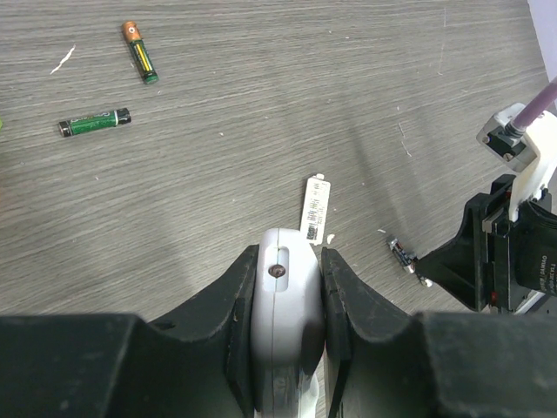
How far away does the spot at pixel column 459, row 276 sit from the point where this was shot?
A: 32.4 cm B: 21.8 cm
A
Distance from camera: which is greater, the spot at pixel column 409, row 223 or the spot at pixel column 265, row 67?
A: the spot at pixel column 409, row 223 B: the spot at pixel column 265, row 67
A
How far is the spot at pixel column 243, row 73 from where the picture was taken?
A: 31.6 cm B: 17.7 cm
A
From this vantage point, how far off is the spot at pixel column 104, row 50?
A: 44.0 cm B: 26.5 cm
B
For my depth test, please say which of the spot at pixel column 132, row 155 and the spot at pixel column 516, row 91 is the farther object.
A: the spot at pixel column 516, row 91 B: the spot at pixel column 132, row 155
A
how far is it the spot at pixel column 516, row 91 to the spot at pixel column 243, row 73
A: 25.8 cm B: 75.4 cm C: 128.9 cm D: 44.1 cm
D
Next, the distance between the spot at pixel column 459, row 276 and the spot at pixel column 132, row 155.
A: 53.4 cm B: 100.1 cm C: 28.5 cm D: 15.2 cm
C
